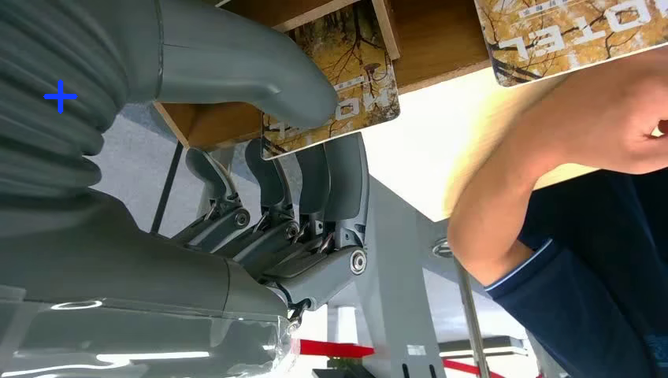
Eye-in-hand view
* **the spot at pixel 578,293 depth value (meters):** 0.369
